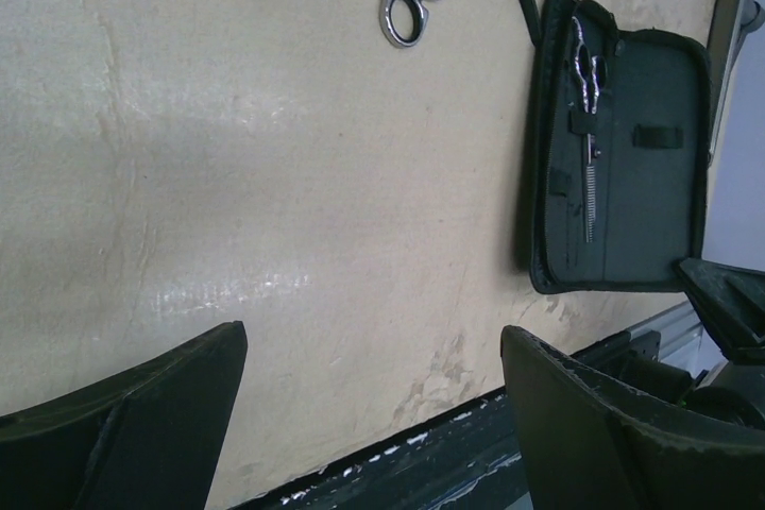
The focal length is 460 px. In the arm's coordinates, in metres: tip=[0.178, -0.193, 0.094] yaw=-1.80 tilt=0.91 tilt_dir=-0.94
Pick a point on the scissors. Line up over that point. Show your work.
Scissors: at (590, 66)
Where the gripper would land: (257, 282)
Offset right in the image ≈ 0.262 m
Offset up in the image ≈ 0.130 m
Image right, in the arm's axes = (cos(yaw), sin(yaw)) = (cos(-1.80), sin(-1.80)) = (-0.227, -0.974)
Image up, in the arm's axes = (-sin(yaw), cos(yaw)) = (0.974, -0.227)
Move = offset right * image right + offset up * image up = 0.262 * (-0.227, -0.974) + 0.130 * (0.974, -0.227) = (0.067, -0.285) m
Goal = tip + move = (0.178, -0.193) + (0.067, -0.285) = (0.245, -0.478) m
Length of the move = sqrt(0.067^2 + (-0.285)^2) = 0.293 m
Lined up to begin with (within 0.02 m)? 0.293 >= 0.02, so no
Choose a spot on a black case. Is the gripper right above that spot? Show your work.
Black case: at (649, 126)
Where the gripper would land: (257, 282)
Offset right in the image ≈ 0.327 m
Offset up in the image ≈ 0.090 m
Image right, in the arm's axes = (cos(yaw), sin(yaw)) = (cos(-1.80), sin(-1.80)) = (-0.227, -0.974)
Image up, in the arm's axes = (-sin(yaw), cos(yaw)) = (0.974, -0.227)
Move = offset right * image right + offset up * image up = 0.327 * (-0.227, -0.974) + 0.090 * (0.974, -0.227) = (0.013, -0.339) m
Goal = tip + move = (0.178, -0.193) + (0.013, -0.339) = (0.191, -0.532) m
Length of the move = sqrt(0.013^2 + (-0.339)^2) = 0.339 m
Lined up (within 0.02 m)? 0.339 >= 0.02, so no
